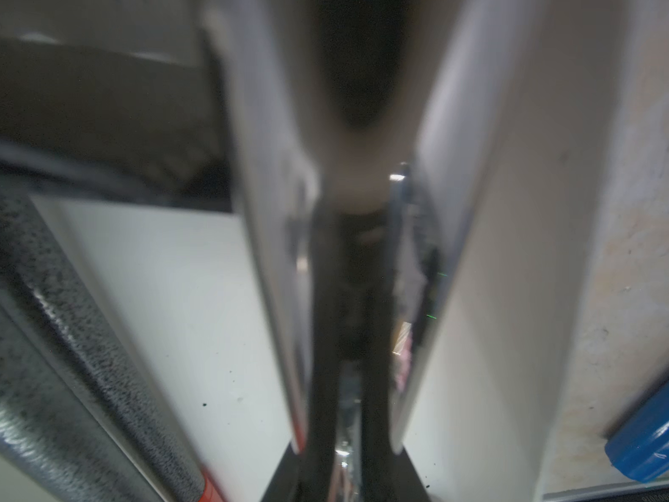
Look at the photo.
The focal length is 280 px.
Q: the surface at (308, 446) further from lens than the surface at (84, 461)
A: No.
Q: Relative to the camera, is the surface at (626, 18) farther off than the surface at (580, 290)?
A: No.
Q: What distance separates the surface at (591, 295) from the camera? Tell me briefly.
A: About 13.2 centimeters.
Q: How far does the surface at (266, 454) lie from the point of view of this shot? Tell me briefly.
A: That's 19.6 centimeters.
Q: Range to the surface at (602, 208)? Tell me briefly.
A: Its depth is about 11.2 centimeters.
Q: Compute the norm of the vector from the surface at (580, 290) to the surface at (308, 446). Tell me briefly.
A: The distance is about 14.2 centimeters.
